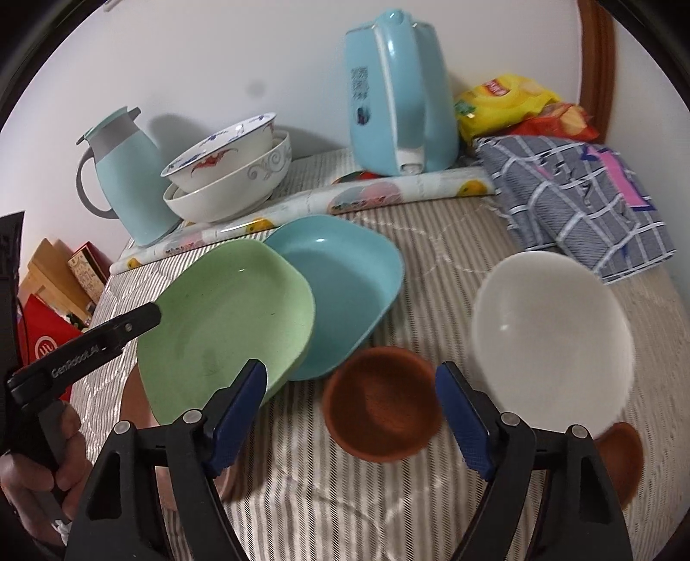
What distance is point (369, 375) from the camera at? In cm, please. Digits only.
16.4
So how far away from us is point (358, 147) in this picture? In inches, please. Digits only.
12.0
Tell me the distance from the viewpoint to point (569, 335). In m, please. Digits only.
0.158
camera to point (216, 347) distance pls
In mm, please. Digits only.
183
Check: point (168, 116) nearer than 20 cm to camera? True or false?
False.
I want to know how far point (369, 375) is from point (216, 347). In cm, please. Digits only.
11.7
